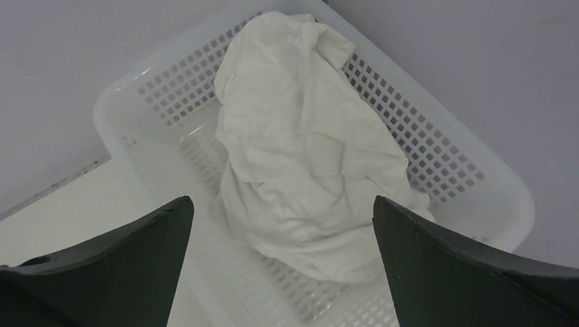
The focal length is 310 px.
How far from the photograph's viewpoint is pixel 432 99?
290mm

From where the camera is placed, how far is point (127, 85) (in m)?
0.321

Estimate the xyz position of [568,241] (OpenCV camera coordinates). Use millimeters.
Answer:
(234, 66, 262)

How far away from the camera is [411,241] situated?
105 mm

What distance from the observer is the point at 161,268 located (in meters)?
0.111

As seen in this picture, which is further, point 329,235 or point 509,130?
point 329,235

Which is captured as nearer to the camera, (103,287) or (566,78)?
(103,287)

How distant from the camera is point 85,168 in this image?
404mm

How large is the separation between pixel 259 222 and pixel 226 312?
0.118 m

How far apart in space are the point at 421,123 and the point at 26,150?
42.4 centimetres

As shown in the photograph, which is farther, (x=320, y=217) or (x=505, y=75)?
(x=320, y=217)

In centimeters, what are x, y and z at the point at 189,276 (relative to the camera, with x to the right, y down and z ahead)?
(-7.9, 9.0, 24.3)

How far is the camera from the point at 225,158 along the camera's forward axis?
389 mm

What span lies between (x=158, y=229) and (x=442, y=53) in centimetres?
27.2

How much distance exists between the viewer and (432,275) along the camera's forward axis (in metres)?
0.090

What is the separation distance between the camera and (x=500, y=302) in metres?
0.062

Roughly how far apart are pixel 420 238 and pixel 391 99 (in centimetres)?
24.7
